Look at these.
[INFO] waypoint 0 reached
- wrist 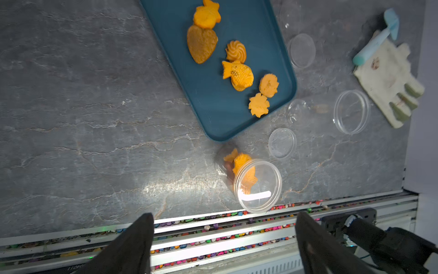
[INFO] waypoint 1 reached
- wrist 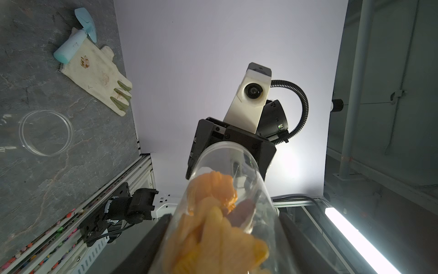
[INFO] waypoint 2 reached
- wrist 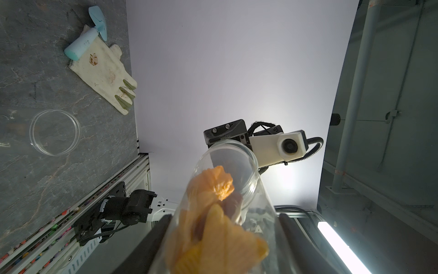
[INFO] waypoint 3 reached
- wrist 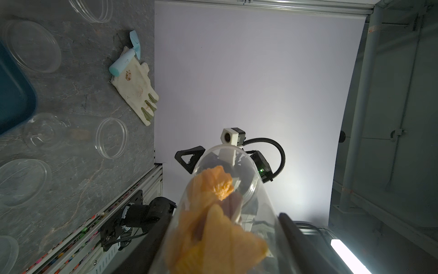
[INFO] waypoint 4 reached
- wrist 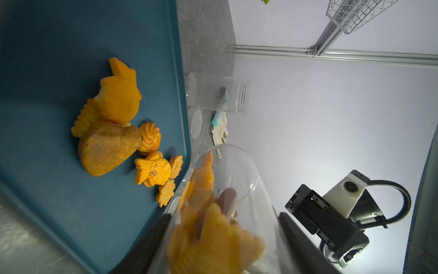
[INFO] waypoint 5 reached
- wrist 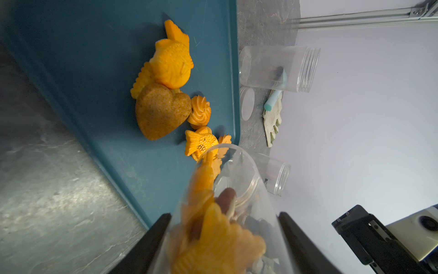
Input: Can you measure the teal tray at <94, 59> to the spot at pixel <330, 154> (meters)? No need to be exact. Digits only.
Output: 0.83
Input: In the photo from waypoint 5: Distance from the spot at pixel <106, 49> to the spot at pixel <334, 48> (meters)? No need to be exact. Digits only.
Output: 0.82
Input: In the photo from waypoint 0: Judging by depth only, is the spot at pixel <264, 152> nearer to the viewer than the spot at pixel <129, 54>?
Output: Nope.
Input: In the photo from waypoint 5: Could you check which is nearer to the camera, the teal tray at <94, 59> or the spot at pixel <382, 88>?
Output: teal tray at <94, 59>
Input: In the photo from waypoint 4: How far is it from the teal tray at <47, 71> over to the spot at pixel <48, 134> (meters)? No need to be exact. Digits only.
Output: 0.04
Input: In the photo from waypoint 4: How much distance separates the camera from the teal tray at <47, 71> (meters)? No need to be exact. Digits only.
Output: 0.10
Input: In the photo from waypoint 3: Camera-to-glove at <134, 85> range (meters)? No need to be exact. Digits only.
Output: 0.49
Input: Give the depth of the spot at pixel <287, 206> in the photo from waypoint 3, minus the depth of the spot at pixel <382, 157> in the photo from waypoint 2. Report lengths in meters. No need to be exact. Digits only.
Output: -1.33
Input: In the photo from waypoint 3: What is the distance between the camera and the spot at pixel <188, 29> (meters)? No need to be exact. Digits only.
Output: 0.69
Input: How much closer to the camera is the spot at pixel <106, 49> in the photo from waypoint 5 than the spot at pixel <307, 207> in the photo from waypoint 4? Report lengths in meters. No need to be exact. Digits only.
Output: 0.20
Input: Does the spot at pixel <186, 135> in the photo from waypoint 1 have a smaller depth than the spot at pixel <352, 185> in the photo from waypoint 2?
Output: Yep.
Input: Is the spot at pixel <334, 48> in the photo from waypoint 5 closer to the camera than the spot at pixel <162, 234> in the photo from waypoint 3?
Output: Nope.
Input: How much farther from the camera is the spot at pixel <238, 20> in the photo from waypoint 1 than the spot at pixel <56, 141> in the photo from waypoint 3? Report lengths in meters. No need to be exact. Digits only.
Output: 0.37
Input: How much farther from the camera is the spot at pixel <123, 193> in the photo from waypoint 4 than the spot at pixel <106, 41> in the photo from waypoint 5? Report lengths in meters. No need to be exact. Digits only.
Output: 0.07
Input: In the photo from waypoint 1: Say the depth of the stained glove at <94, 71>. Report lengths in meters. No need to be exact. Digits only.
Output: 0.44
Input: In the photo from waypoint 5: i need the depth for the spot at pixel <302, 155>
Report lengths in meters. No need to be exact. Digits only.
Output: 0.74
